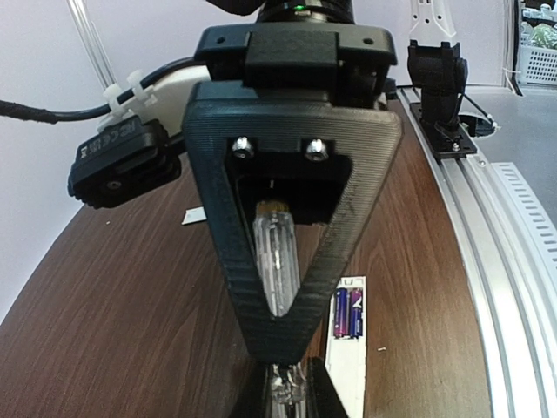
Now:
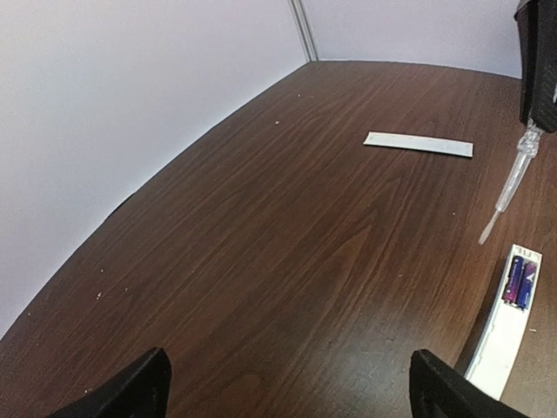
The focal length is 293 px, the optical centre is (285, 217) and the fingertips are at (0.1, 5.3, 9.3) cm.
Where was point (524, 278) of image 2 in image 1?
[351, 306]
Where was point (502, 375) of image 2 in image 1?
[355, 407]
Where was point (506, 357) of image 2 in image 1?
[354, 389]
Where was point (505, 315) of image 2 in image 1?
[339, 350]
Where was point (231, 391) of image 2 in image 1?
out of view
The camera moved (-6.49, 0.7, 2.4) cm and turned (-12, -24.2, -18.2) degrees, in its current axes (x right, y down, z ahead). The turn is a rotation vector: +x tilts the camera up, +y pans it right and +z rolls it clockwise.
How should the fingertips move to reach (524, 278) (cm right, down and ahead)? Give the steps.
Same point in image 1: (351, 306)
Lens distortion: too large to triangulate
Depth by eye ≈ 17.6 cm
Right of the camera ≈ 18.9 cm
Down from the camera ≈ 4.8 cm
Offset = (right, down, depth) − fingertips = (18.9, 4.8, 17.6) − (0.1, 5.3, 9.3) = (18.8, -0.5, 8.3) cm
Between the fingers? no
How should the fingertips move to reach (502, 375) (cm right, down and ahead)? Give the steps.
Same point in image 1: (355, 407)
Lens distortion: too large to triangulate
Depth by eye ≈ 13.8 cm
Right of the camera ≈ 14.4 cm
Down from the camera ≈ 10.5 cm
Offset = (right, down, depth) − fingertips = (14.4, 10.5, 13.8) − (0.1, 5.3, 9.3) = (14.3, 5.2, 4.5) cm
Between the fingers? no
